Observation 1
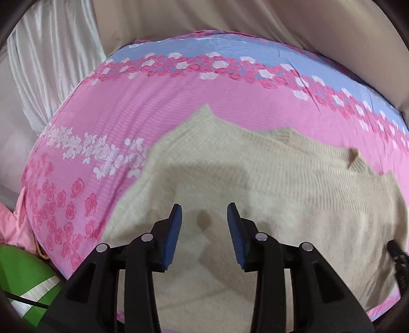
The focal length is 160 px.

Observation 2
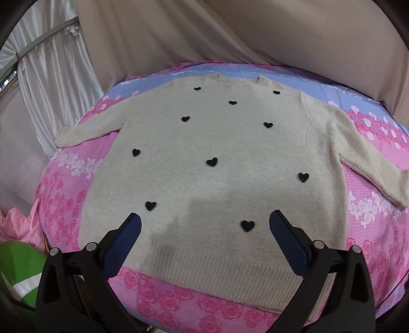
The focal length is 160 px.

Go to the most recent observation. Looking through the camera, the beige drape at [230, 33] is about 40.5 centimetres away.
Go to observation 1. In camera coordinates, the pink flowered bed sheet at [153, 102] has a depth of 25.9 centimetres.
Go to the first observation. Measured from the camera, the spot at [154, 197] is 14.3 centimetres away.
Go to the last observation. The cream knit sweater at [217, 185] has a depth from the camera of 24.5 centimetres.
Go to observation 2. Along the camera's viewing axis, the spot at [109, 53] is 46.4 centimetres out.
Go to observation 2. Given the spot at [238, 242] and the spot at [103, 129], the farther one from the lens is the spot at [103, 129].
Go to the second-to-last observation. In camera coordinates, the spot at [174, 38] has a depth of 46.6 centimetres.
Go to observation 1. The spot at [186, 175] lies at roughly 15.8 centimetres from the camera.
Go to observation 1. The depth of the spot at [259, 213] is 13.8 centimetres.
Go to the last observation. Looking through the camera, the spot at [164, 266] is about 18.6 centimetres away.
